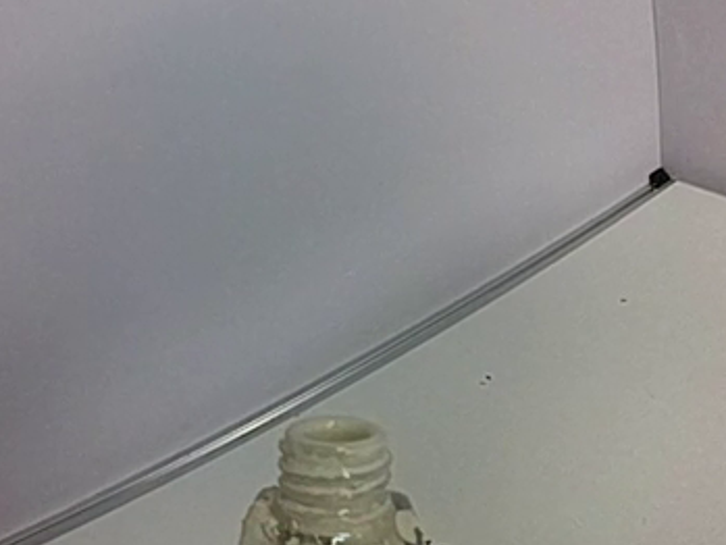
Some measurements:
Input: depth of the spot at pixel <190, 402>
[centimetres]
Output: 70.2
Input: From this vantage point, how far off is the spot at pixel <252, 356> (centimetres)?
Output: 72.3
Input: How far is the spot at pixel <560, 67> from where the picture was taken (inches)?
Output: 31.9
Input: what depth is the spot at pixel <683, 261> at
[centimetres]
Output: 78.7
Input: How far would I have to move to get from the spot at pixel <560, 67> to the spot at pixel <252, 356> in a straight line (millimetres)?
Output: 494
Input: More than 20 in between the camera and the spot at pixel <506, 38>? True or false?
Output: true
